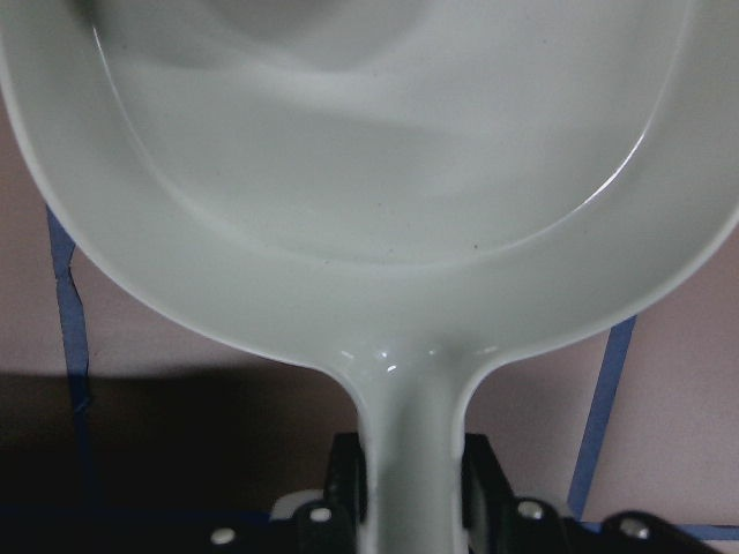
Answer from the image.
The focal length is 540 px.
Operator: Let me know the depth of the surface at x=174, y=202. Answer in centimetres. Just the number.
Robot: 18.9
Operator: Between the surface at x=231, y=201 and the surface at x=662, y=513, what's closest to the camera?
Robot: surface at x=231, y=201
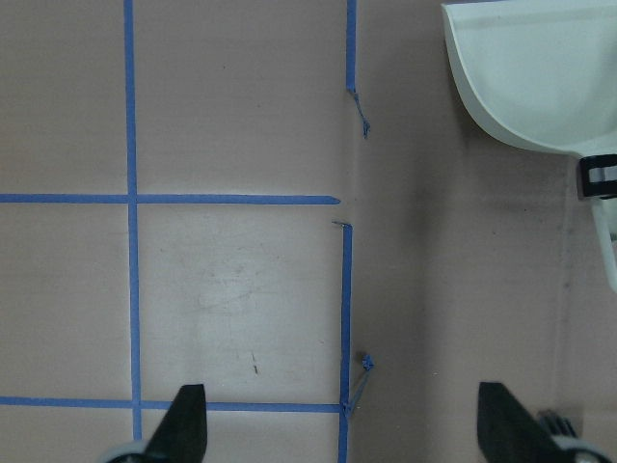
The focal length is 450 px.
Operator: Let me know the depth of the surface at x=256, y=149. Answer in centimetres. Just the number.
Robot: 49.3
